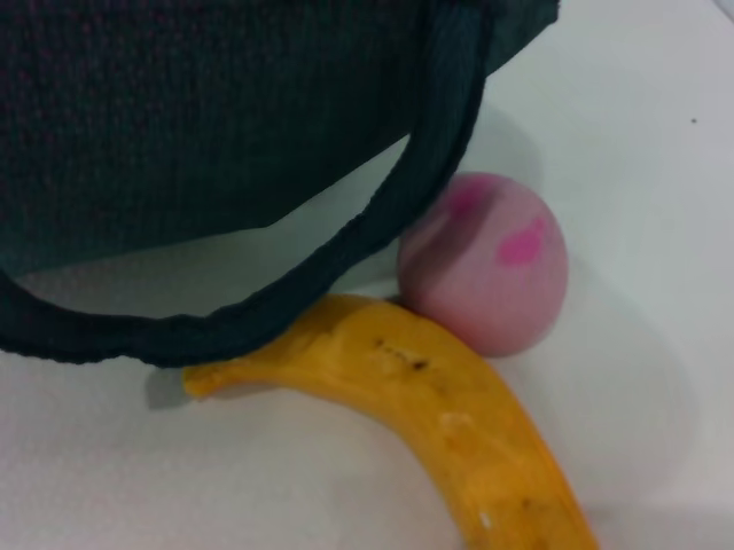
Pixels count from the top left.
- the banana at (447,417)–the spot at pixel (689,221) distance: 6.6in
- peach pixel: (487,269)
